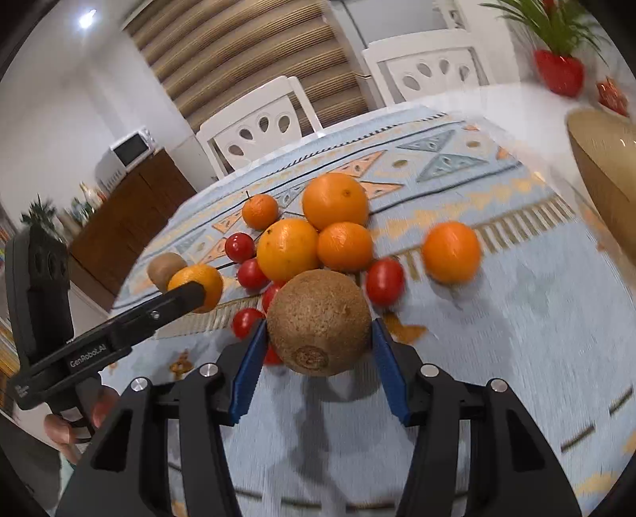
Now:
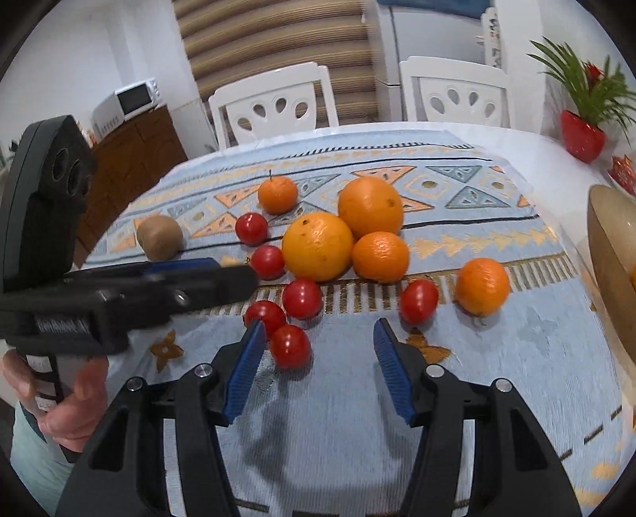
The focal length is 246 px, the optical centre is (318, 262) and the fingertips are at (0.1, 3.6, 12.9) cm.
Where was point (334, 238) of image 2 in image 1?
[295, 240]
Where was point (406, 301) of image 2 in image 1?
[370, 285]
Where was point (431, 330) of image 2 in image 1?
[405, 309]
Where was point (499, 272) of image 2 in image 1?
[462, 234]
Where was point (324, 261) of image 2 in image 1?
[289, 263]
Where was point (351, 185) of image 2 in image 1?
[310, 187]
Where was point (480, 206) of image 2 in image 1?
[454, 170]
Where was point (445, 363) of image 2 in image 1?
[421, 343]
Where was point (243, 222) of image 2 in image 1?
[230, 243]
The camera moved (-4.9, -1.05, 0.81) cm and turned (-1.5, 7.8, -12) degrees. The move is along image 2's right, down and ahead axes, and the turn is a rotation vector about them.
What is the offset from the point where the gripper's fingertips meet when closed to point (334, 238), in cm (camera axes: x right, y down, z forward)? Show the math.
In image 1: (295, 240)
Lens distortion: small
Without the rotation = (295, 240) rotated by (1.5, -7.8, 12) degrees = (267, 225)
Parallax in x = 267 - 334 = -67 px
Pixels from centre = 267 - 318 = -51 px
Depth = (focal length × move right - pixels from centre × move ahead) / parallax = (246 × (-4.9) - (-51) × 0.81) / (-67) = (-1205.4 - (-41.31)) / (-67) = -1164.09 / (-67) = 17.4 cm
Right of the camera = (x - centre x) × depth / focal length = (334 - 318) × 17.4 / 246 = 1.1 cm
Down from the camera = (y - centre y) × depth / focal length = (238 - 262) × 17.4 / 246 = -1.7 cm
From the fingertips = (right, down, depth) - fingertips = (1.1, -1.7, 17.4) - (0.1, 3.6, 12.9) = (1.0, -5.3, 4.5) cm
Between the fingers? no
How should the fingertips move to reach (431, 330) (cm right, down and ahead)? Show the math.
In image 1: (405, 309)
Lens distortion: too large to triangulate
Depth ≈ 15.1 cm
Right of the camera ≈ 7.8 cm
Down from the camera ≈ 4.6 cm
From the fingertips = (right, down, depth) - fingertips = (7.8, 4.6, 15.1) - (0.1, 3.6, 12.9) = (7.7, 1.0, 2.2) cm
Between the fingers? no
